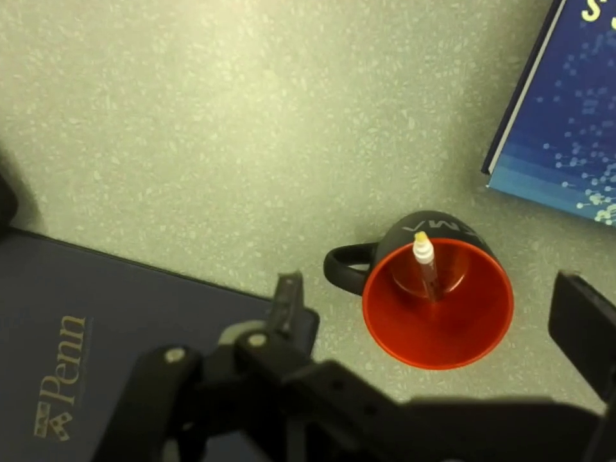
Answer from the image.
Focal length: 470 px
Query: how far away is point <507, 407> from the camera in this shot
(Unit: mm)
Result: 93 mm or so.
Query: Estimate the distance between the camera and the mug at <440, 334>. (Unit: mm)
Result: It's about 316 mm away.
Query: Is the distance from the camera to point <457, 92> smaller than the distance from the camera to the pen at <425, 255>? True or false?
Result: false
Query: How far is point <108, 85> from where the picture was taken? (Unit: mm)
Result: 363 mm from the camera.
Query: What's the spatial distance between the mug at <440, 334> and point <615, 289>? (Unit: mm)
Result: Around 142 mm, point to point.
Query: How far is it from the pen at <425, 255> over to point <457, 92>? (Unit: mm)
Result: Looks like 130 mm.
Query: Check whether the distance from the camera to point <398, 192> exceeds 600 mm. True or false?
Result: false
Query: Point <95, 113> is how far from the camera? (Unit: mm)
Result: Around 372 mm.
